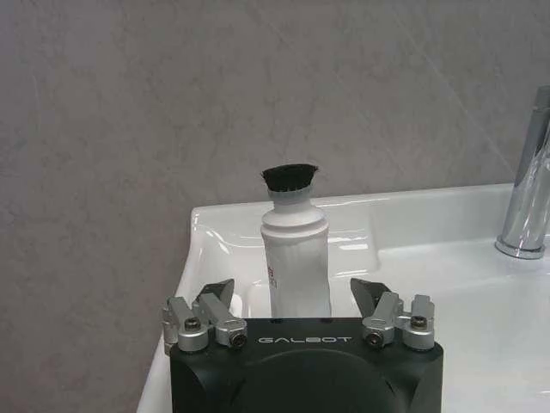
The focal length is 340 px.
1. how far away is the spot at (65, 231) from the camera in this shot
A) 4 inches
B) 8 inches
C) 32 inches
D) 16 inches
D
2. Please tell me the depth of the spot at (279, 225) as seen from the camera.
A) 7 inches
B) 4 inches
A
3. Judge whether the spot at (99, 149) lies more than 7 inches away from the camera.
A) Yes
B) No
A
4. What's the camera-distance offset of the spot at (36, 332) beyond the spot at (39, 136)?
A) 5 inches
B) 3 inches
B
